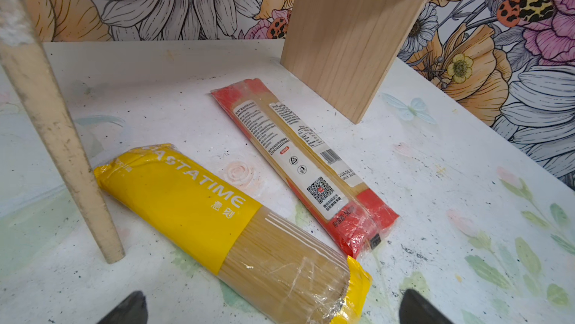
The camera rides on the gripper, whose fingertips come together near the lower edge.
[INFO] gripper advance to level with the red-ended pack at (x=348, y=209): 16.8 centimetres
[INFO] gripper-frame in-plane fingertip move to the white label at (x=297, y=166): right: 3.1 centimetres, then down: 5.8 centimetres
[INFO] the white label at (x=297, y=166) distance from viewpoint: 31.2 centimetres
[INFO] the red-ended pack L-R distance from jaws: right: 8.4 centimetres
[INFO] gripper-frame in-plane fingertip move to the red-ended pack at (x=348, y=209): right: 8.4 centimetres, then down: 8.4 centimetres
